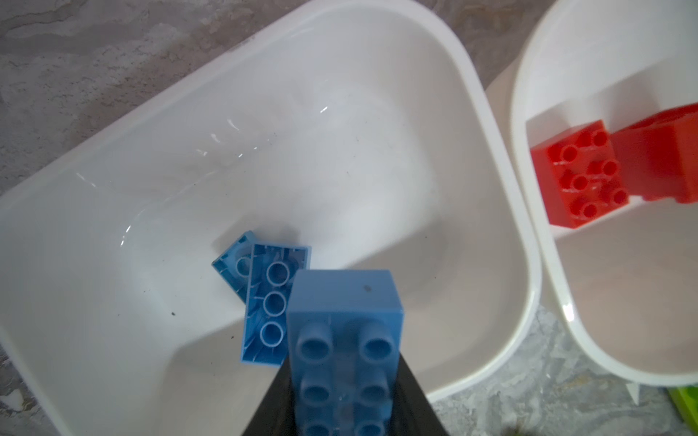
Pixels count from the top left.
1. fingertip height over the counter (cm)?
approx. 7.8 cm
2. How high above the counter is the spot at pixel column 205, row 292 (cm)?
approx. 0.0 cm
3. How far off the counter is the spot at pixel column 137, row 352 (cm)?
approx. 2.1 cm
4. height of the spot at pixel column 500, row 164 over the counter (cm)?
approx. 6.5 cm
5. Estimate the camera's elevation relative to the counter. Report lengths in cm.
approx. 16.4 cm
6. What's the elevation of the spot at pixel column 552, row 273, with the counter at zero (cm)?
approx. 6.4 cm
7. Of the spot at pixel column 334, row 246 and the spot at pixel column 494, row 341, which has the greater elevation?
the spot at pixel column 494, row 341
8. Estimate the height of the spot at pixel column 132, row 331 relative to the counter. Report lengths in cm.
approx. 1.7 cm
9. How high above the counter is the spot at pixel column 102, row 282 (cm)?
approx. 1.9 cm
